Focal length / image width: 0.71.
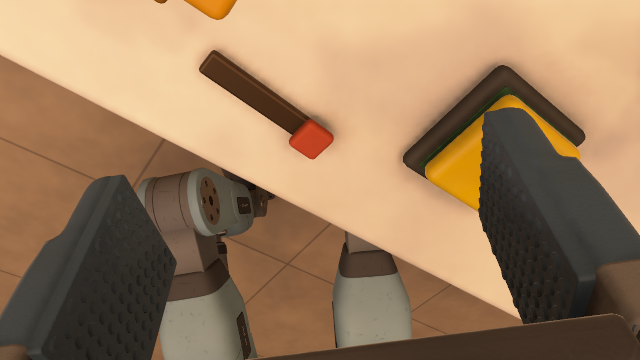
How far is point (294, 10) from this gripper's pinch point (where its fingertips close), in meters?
0.21

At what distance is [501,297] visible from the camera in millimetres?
534

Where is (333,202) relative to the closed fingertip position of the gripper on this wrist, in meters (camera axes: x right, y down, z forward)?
(0.015, 0.016, 0.293)

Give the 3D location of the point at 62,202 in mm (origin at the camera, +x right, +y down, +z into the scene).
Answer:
(-806, 70, 1442)

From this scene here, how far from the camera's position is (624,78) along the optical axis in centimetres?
35.4

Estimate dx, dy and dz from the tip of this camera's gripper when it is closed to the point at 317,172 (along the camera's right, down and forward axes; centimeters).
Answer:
(0.0, -1.1, 26.9)

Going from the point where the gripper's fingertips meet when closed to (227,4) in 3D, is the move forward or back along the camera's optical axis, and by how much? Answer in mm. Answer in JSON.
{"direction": "forward", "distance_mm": 74}

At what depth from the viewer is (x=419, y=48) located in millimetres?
331

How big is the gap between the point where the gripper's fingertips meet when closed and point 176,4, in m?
0.23

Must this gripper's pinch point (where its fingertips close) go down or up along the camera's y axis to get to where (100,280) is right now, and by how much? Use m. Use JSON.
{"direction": "down", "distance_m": 0.019}

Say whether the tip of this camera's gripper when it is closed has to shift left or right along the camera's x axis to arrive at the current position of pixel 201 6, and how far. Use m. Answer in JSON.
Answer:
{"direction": "left", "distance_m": 0.050}

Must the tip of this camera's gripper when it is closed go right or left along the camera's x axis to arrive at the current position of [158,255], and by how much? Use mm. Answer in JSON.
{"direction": "left", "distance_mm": 45}

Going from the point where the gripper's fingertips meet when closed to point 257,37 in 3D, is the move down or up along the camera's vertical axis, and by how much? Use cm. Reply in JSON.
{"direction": "up", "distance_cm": 10.4}

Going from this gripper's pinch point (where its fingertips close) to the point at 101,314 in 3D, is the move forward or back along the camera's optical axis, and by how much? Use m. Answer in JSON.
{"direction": "back", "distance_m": 0.028}

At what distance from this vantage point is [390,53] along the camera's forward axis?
33.2 cm

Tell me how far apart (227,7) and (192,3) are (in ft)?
0.05

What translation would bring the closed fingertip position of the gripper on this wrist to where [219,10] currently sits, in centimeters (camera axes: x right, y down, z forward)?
(-4.3, -8.0, 7.5)

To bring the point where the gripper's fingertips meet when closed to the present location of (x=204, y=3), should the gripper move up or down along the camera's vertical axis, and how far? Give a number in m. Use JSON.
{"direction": "up", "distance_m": 0.083}
